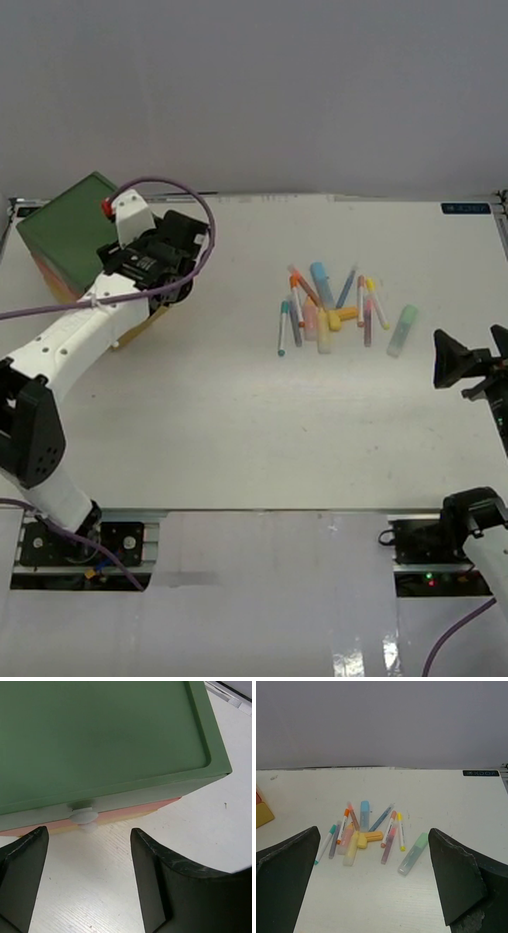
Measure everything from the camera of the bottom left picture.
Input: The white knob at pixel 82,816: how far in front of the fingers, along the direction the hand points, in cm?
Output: Roughly 0.6cm ahead of the tips.
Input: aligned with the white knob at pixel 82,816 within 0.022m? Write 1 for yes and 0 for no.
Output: 1
